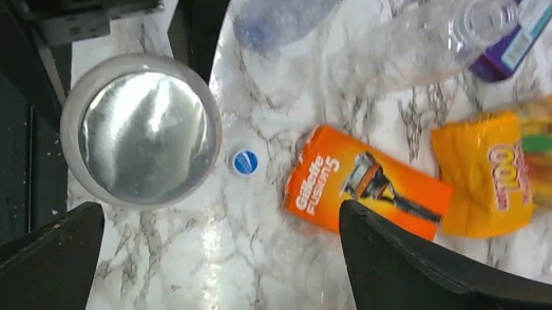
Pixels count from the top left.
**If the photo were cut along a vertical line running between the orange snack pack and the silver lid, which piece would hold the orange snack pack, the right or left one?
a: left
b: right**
b

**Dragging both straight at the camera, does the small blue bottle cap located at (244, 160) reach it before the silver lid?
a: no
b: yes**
a

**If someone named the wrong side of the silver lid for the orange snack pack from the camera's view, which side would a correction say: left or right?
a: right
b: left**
a

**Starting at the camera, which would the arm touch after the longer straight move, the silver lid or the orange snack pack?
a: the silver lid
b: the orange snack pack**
b

